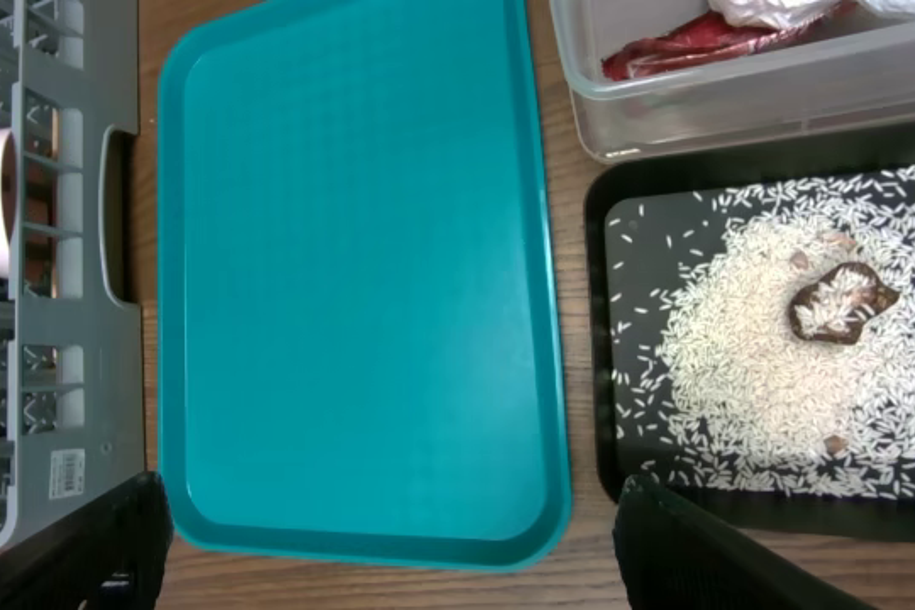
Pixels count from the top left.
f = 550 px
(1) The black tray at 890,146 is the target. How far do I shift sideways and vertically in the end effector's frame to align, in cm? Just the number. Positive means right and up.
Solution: [+25.2, +2.9]
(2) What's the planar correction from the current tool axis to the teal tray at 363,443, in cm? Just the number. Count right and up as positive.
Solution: [-2.0, -17.2]
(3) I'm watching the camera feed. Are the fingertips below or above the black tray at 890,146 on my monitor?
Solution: below
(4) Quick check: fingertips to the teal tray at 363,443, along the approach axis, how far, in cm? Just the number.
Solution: 23.0
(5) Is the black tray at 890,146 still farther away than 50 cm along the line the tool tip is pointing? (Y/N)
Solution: N
